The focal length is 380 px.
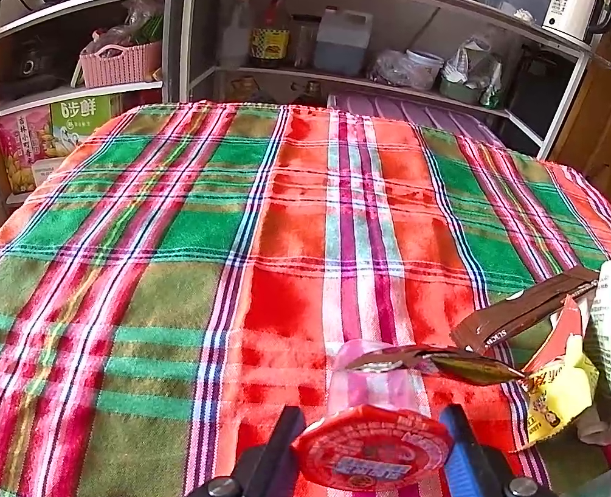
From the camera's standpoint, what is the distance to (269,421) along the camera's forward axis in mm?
127

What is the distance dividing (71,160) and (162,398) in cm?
26.4

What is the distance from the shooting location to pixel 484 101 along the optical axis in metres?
1.101

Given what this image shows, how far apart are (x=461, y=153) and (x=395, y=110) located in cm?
80.1

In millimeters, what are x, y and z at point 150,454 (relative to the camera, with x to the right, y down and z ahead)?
(-60, 71, 114)

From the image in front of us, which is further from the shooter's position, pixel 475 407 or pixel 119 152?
pixel 119 152

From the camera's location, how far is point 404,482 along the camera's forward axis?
92 mm

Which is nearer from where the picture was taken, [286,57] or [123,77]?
[123,77]

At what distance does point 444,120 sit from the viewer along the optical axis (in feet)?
3.536

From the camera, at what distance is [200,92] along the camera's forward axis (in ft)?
3.367

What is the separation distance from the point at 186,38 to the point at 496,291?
2.919 feet

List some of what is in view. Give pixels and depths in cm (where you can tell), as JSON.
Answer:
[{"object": "plaid tablecloth", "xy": [265, 241], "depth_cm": 21.0}, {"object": "clear plastic cup", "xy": [371, 385]}]

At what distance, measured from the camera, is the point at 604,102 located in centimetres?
85.8

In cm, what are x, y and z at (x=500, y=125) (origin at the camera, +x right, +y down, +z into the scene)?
(67.8, -48.3, 118.8)

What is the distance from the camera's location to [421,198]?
27.0 cm

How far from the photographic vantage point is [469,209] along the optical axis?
0.272 metres

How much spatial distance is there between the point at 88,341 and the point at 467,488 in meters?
0.158

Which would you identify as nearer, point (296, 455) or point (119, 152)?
point (296, 455)
